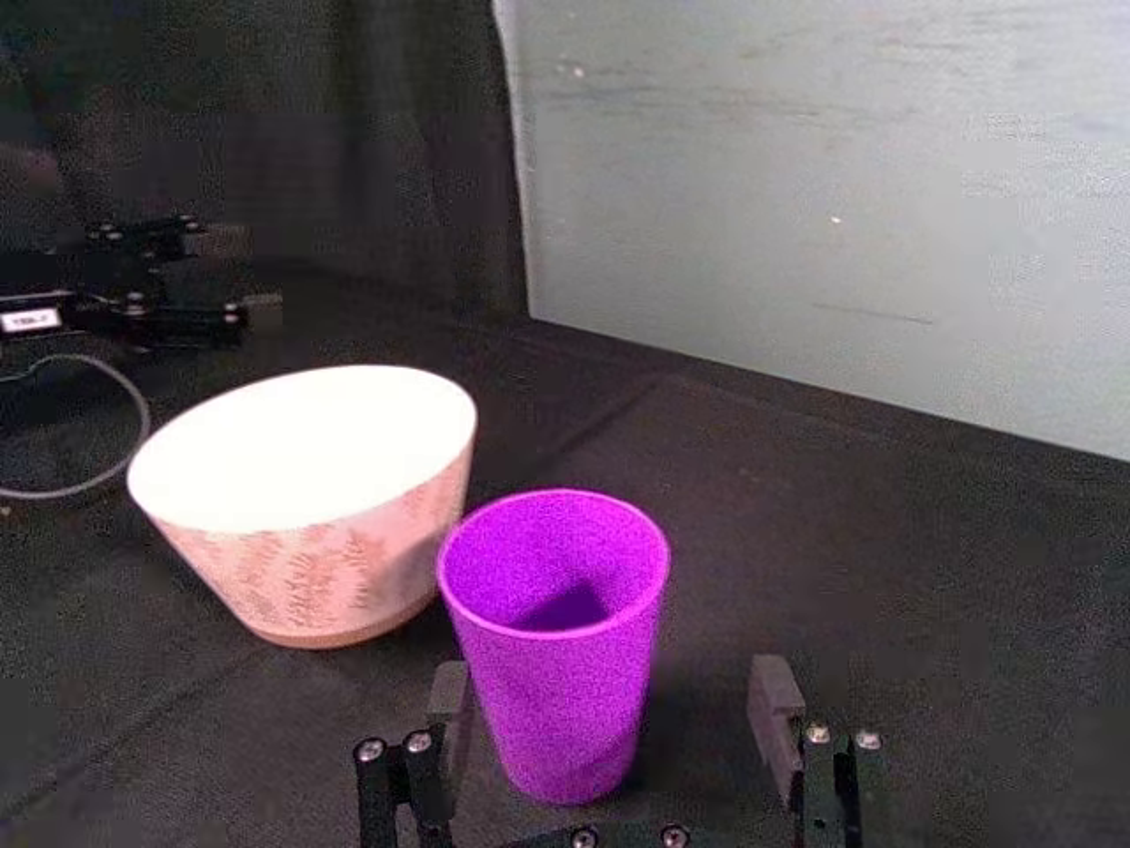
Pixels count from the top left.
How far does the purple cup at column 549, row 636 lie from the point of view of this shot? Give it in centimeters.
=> 16.8 cm.
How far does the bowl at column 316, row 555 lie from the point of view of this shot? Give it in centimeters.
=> 23.5 cm.
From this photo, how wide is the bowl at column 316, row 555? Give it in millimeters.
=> 108 mm.
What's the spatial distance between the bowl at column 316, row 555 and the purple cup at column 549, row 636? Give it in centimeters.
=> 10.5 cm.
